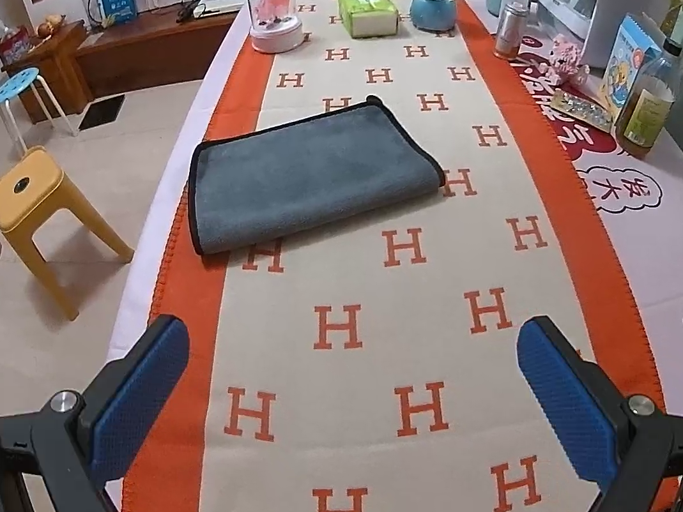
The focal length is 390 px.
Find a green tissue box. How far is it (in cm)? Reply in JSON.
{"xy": [367, 9], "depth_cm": 69.7}
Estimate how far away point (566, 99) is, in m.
0.594
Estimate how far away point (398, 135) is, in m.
0.509
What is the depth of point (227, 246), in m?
0.401
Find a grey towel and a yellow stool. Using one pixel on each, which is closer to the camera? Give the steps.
Grey towel: at (324, 168), depth: about 47.4 cm
Yellow stool: at (33, 188), depth: about 92.5 cm
Compare the depths: 47.4 < 92.5
Closer to the camera: grey towel
